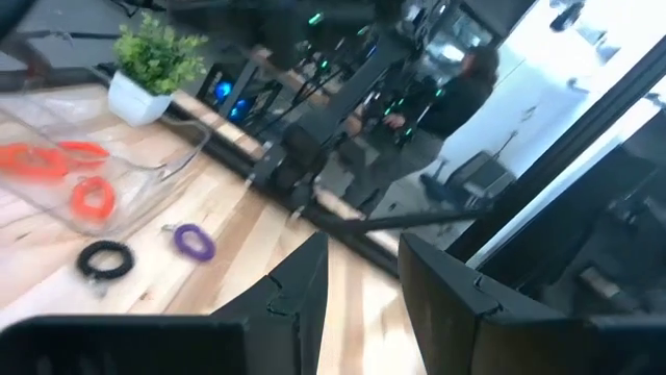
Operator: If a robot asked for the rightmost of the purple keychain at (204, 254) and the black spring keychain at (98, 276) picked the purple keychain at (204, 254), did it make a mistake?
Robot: no
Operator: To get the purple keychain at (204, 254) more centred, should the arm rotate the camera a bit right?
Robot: no
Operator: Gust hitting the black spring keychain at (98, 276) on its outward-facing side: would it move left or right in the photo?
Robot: right
